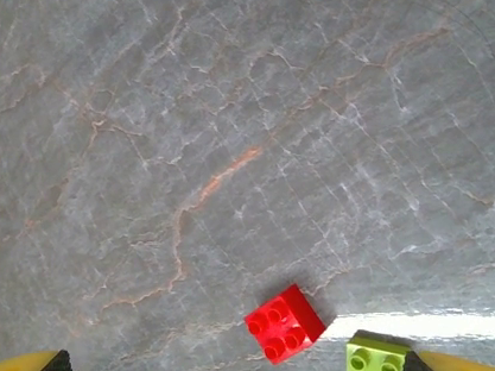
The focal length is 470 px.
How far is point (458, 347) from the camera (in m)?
0.22
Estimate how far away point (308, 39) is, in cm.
24.0
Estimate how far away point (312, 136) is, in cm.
24.7
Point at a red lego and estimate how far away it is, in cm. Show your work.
Pixel: (285, 325)
Edge pixels: (260, 343), (312, 308)
Apparent span = sqrt((312 - 260)^2 + (343 - 308)^2) = 63 px
Real span: about 3.6 cm
Distance = focal length * real span / apparent span = 470 * 3.6 / 63 = 26.9 cm
